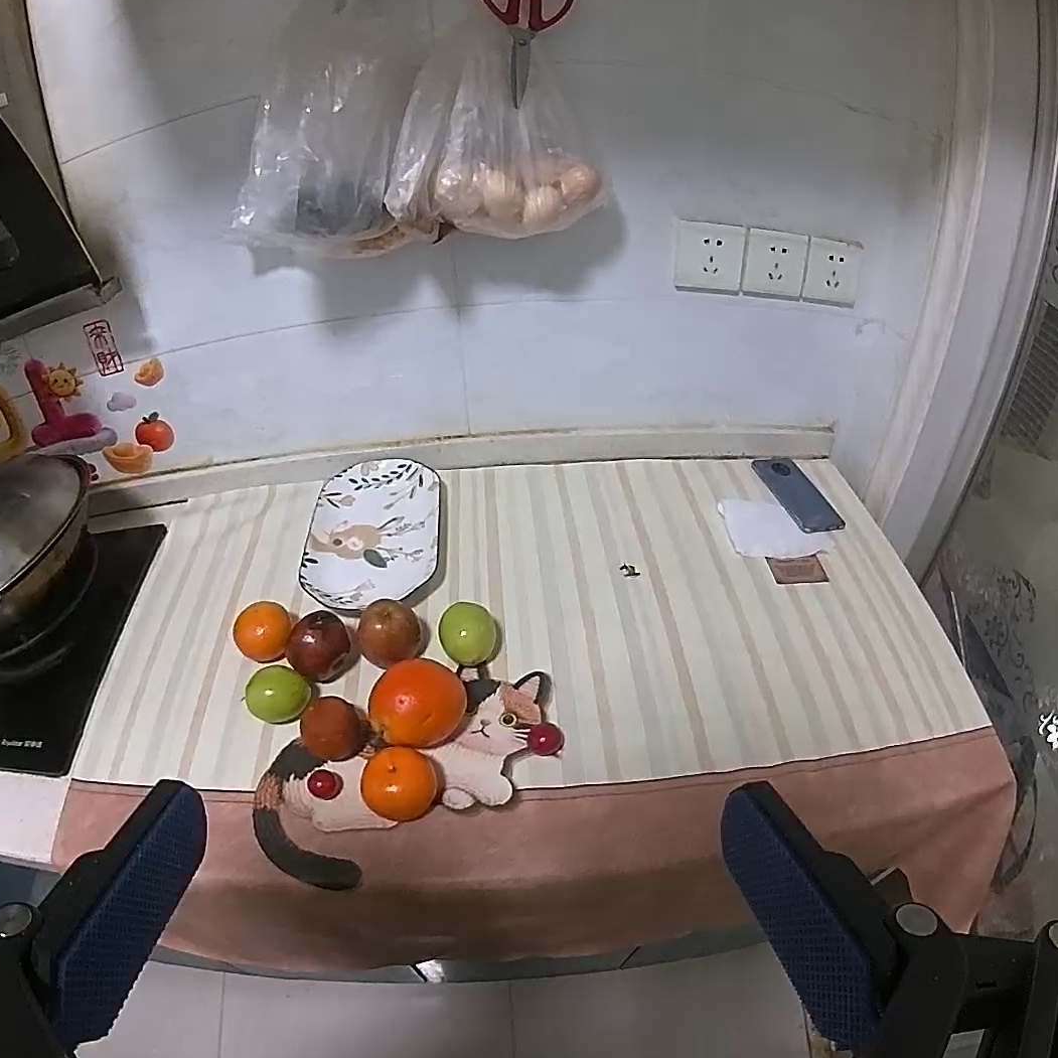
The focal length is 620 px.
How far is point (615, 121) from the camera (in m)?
0.50
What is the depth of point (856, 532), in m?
0.70
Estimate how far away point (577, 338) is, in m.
0.71
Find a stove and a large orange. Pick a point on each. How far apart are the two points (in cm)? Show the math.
Stove: at (16, 707), depth ~ 59.9 cm
Large orange: at (419, 703), depth ~ 51.3 cm
Offset across the image ~ 50.1 cm
Depth offset = 59.9 - 51.3 = 8.6 cm
Distance = sqrt(offset across the image**2 + depth offset**2) = sqrt(50.1**2 + 8.6**2) = 50.8 cm
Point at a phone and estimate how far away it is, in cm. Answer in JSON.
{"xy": [805, 502], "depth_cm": 73.4}
